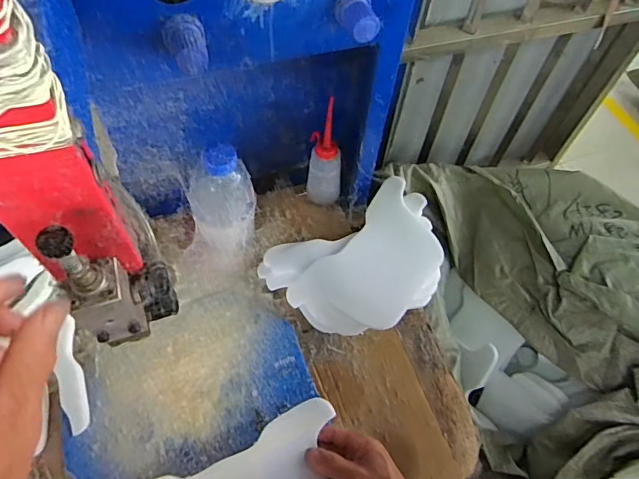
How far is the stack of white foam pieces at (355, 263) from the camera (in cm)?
66.7
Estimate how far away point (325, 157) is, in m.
0.663
